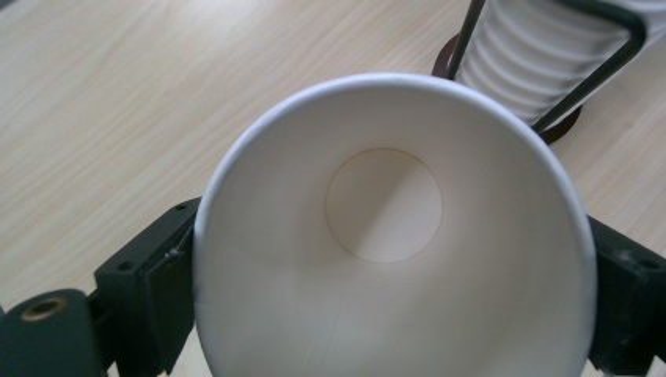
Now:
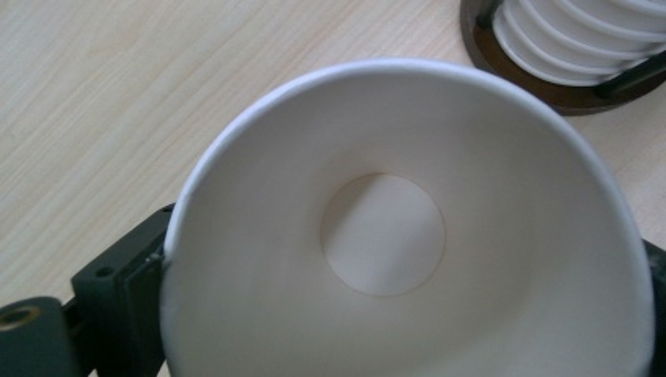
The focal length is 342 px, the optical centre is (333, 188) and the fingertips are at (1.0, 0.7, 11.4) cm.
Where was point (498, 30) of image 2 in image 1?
[466, 76]
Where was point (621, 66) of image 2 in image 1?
[552, 100]
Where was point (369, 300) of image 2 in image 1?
[372, 267]
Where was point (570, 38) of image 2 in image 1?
[515, 79]
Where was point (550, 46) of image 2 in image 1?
[503, 85]
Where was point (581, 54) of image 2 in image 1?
[524, 91]
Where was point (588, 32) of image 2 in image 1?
[524, 76]
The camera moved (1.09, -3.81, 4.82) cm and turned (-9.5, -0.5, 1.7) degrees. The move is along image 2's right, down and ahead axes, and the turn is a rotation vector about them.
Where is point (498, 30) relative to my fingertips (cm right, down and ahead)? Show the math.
In image 1: (466, 76)
Lens distortion: small
Without the rotation = (466, 76) rotated by (9.5, 0.5, -1.7) degrees = (475, 4)
Shift in y = 4 - 30 = -26 px
Pixels from centre = 4 - 188 = -184 px
Depth = (focal length * move down - pixels from centre * move ahead) / shift = (342 * (-3.81) - (-184) * 4.82) / (-26) = (-1303.02 - (-886.88)) / (-26) = -416.14 / (-26) = 16.0 cm
Right of the camera = (x - centre x) * depth / focal length = (498 - 333) * 16.0 / 342 = 7.7 cm
Down from the camera = (y - centre y) * depth / focal length = (30 - 188) * 16.0 / 342 = -7.4 cm
From the fingertips = (right, down, depth) - fingertips = (7.7, -7.4, 16.0) - (1.0, 0.7, 11.4) = (6.7, -8.1, 4.6) cm
Is that point where the fingertips would close? no
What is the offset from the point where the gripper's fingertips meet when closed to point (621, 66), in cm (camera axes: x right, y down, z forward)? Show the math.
In image 1: (552, 100)
Lens distortion: small
Without the rotation = (552, 100) rotated by (9.5, 0.5, -1.7) degrees = (566, 28)
Shift in x = 566 - 621 = -55 px
Pixels from centre = 566 - 333 = 233 px
Depth = (focal length * move right - pixels from centre * move ahead) / shift = (342 * 1.09 - 233 * 4.82) / (-55) = (372.78 - 1123.06) / (-55) = -750.28 / (-55) = 13.6 cm
Right of the camera ≈ 11.6 cm
Down from the camera ≈ -4.9 cm
From the fingertips = (right, down, depth) - fingertips = (11.6, -4.9, 13.6) - (1.0, 0.7, 11.4) = (10.6, -5.6, 2.2) cm
Is that point where the fingertips would close? no
